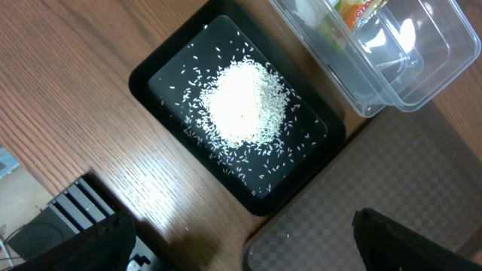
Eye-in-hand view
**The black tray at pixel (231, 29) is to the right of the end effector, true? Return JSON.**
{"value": false}

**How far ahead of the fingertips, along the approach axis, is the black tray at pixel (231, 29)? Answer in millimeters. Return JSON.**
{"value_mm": 327}

